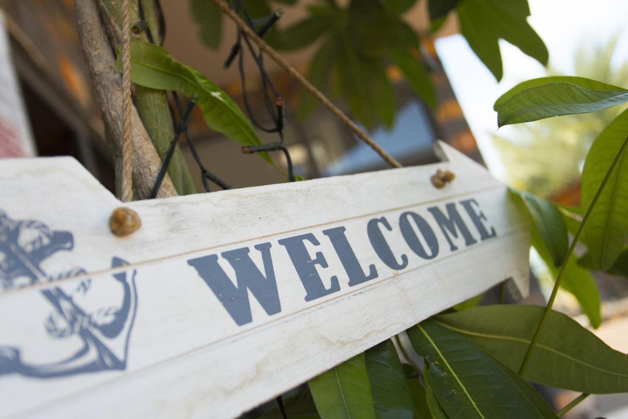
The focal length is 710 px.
the green leaf at (192,84) camera range (centimeters) = 44.6
the green leaf at (192,84) ↔ the spot at pixel (180,244) distance (centimeters) = 13.0
the spot at pixel (17,267) distance to camera (centimeters) = 31.6
est. distance the spot at pixel (206,204) to the spot at pixel (207,331) (centimeters) = 6.9
measured depth of the spot at pixel (180,244) (centimeters) = 35.9
